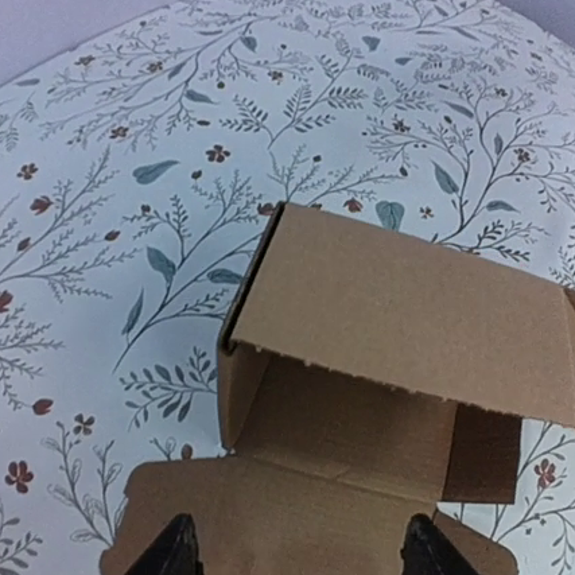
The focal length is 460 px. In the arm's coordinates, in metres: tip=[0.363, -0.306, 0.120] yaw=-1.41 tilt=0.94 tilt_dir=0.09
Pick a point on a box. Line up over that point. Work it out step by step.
Box: pixel (387, 357)
Where the gripper would land: (278, 537)
Error right in the picture ≈ 0.023 m
Error up in the picture ≈ 0.047 m
Picture right, in the arm's axes = (cos(yaw), sin(yaw)) = (cos(-1.41), sin(-1.41)) = (0.160, -0.987)
Picture up, in the arm's axes = (-sin(yaw), cos(yaw)) = (0.987, 0.160)
Move = error right * picture right + error up * picture up = 0.023 * (0.160, -0.987) + 0.047 * (0.987, 0.160) = (0.050, -0.015) m
New position = tip + move = (0.363, -0.306) + (0.050, -0.015) = (0.413, -0.321) m
Distance to move = sqrt(0.050^2 + (-0.015)^2) = 0.052 m
Lined up before the move (within 0.02 m)? 0.052 >= 0.02, so no
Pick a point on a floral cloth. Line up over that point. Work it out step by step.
Floral cloth: pixel (66, 232)
Where the gripper would land: (278, 537)
Error right in the picture ≈ -0.139 m
Error up in the picture ≈ 0.165 m
Picture right, in the arm's axes = (cos(yaw), sin(yaw)) = (cos(-1.41), sin(-1.41)) = (0.160, -0.987)
Picture up, in the arm's axes = (-sin(yaw), cos(yaw)) = (0.987, 0.160)
Move = error right * picture right + error up * picture up = -0.139 * (0.160, -0.987) + 0.165 * (0.987, 0.160) = (0.141, 0.164) m
New position = tip + move = (0.363, -0.306) + (0.141, 0.164) = (0.504, -0.142) m
Distance to move = sqrt(0.141^2 + 0.164^2) = 0.216 m
Lined up before the move (within 0.02 m)? 0.216 >= 0.02, so no
